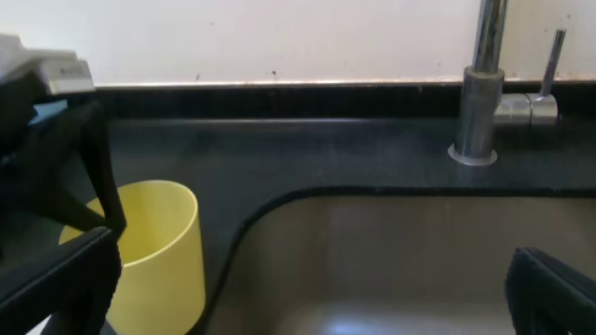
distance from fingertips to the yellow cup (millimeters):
171
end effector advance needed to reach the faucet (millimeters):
290
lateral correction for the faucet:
right
